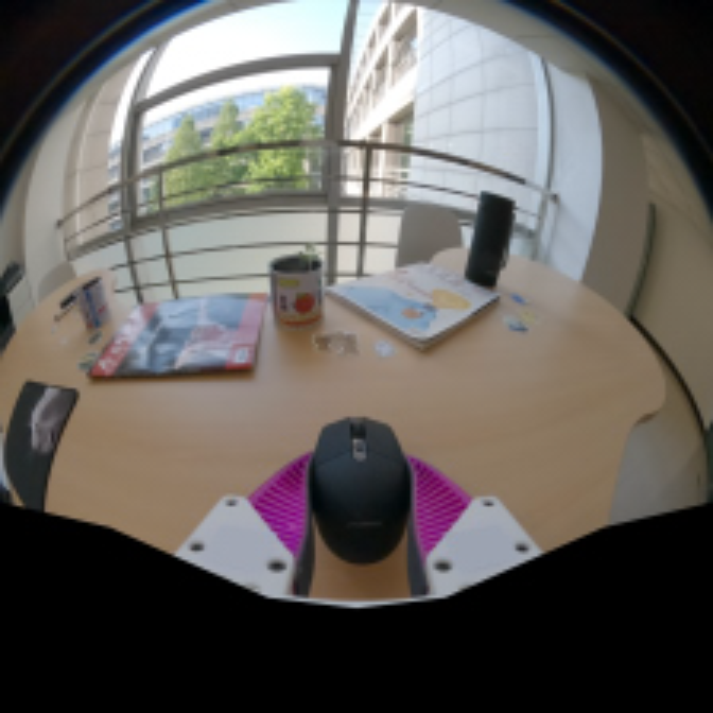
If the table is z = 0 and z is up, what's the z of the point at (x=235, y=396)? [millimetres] It's 0 millimetres up.
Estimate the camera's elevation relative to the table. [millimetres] It's 207 millimetres up.
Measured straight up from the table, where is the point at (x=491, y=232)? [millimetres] It's 125 millimetres up.
